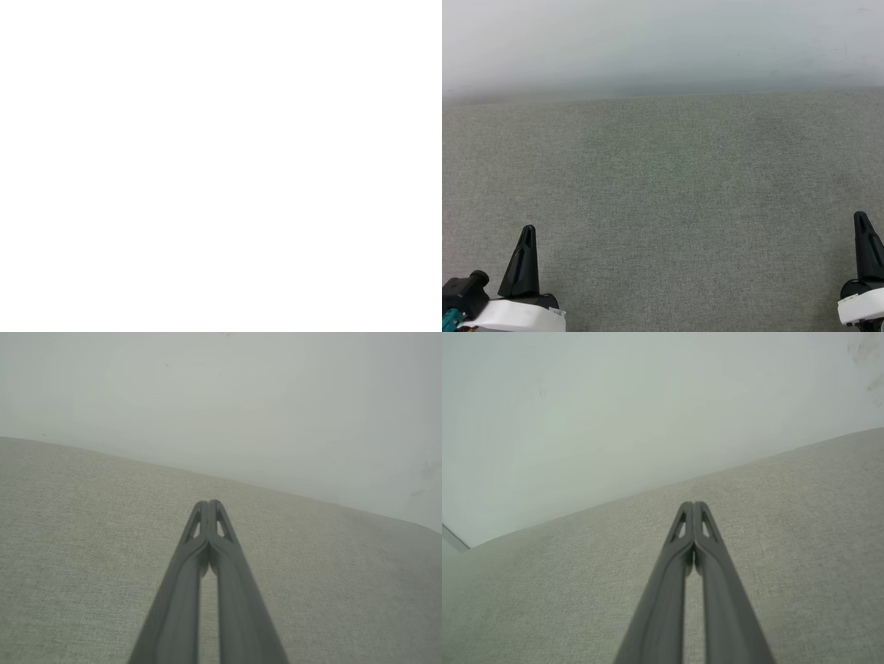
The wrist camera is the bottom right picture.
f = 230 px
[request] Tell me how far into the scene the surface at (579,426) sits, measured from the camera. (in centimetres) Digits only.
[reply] 60.4
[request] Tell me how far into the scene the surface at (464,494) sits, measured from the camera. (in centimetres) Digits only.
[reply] 79.9
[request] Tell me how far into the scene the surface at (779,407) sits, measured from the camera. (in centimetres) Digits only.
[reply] 50.2
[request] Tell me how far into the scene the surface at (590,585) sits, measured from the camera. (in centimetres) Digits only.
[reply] 28.4
